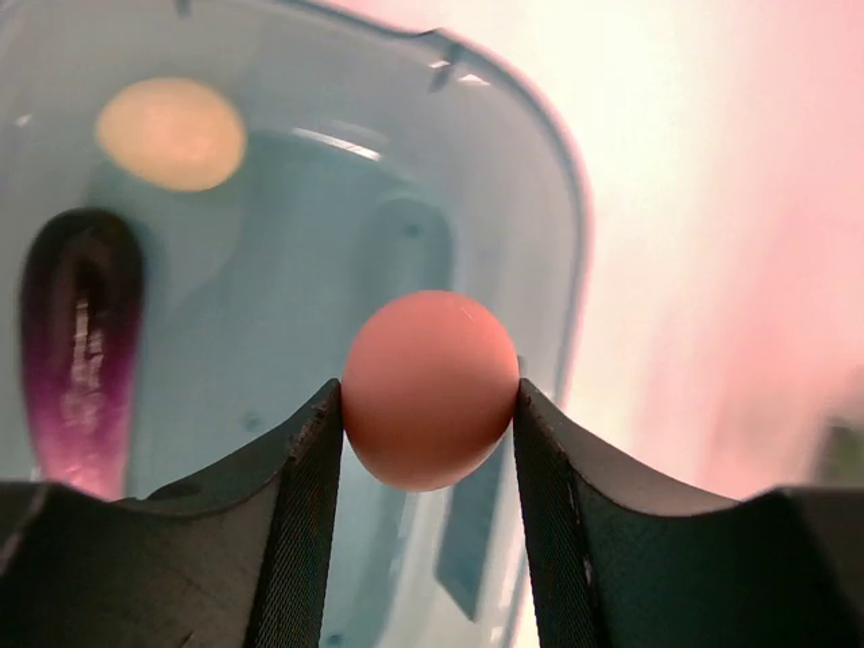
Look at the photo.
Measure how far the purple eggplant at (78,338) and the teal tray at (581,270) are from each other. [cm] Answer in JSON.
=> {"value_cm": 26.3}
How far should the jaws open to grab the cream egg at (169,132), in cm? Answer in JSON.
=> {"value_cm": 6.1}
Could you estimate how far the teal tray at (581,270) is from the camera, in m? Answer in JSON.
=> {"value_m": 0.324}
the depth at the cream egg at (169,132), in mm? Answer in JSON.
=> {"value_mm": 225}
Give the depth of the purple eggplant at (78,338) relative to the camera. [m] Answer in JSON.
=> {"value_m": 0.217}
